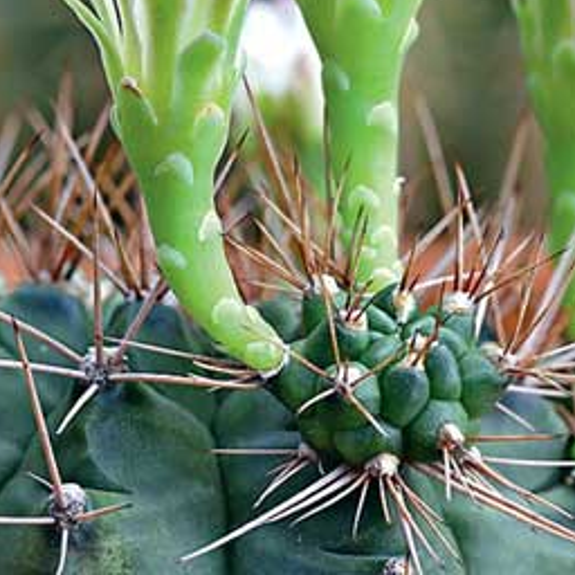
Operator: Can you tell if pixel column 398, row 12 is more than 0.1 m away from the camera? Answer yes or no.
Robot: Yes.
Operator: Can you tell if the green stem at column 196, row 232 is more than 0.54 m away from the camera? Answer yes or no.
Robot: No.
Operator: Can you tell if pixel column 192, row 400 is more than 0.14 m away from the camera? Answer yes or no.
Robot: Yes.
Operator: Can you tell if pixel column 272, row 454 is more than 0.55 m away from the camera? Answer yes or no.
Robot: No.
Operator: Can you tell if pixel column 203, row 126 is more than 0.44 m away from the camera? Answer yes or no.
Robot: No.
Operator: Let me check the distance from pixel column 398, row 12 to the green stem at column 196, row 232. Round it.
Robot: Somewhere around 0.03 m.
